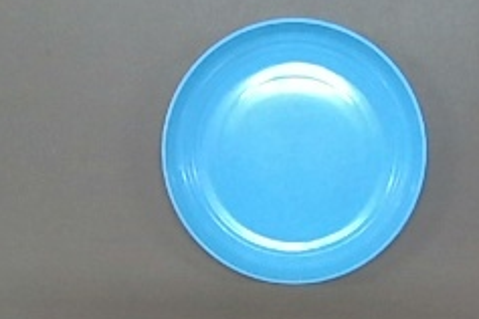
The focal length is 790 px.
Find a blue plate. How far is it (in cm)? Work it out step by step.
Pixel: (296, 144)
Opposite edges: (294, 19), (294, 283)
Apparent size = 283 − 19 = 264 px
True size ≈ 19.8 cm
Depth = focal length × true size ÷ apparent size = 790 × 19.8 ÷ 264 = 59.2 cm
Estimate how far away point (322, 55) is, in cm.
58.6
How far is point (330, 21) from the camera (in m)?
0.59
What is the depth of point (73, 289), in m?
0.63
